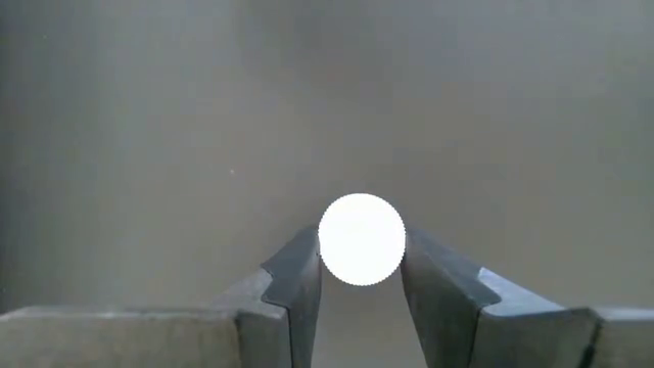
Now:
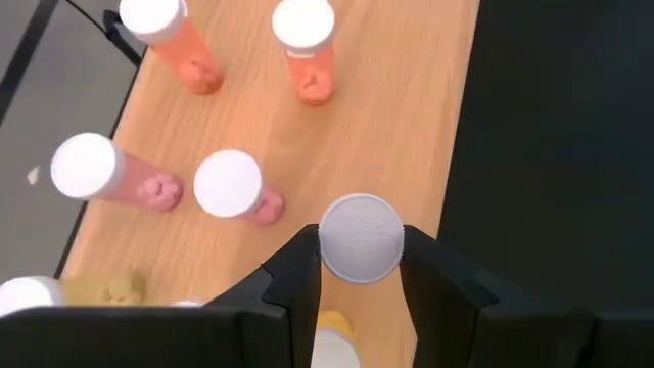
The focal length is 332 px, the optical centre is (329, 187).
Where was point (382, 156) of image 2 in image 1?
out of view
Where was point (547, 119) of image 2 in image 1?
[125, 32]
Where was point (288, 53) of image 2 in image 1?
out of view
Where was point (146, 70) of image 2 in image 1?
out of view
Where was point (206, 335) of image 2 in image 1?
on the gripper
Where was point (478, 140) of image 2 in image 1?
out of view
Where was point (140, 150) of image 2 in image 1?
out of view
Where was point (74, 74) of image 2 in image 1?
out of view
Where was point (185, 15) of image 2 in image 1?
out of view
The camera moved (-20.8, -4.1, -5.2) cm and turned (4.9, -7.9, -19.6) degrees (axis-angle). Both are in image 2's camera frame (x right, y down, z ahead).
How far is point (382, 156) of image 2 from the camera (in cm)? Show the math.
In image 1: out of view, so can't triangulate
Depth by eye ≈ 19.1 cm
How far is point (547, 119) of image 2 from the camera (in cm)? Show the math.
In image 1: (125, 32)
Lens distortion: small
Without the rotation = (125, 32) rotated by (-4.9, 7.9, 19.6) degrees = (241, 27)
Parallax in x = 241 − 547 = -306 px
Pixels from centre = 241 − 329 = -88 px
Depth = (focal length × move right − pixels from centre × move ahead) / parallax = (332 × (-20.8) − (-88) × (-5.2)) / (-306) = (-6905.6 − 457.6) / (-306) = -7363.2 / (-306) = 24.1 cm
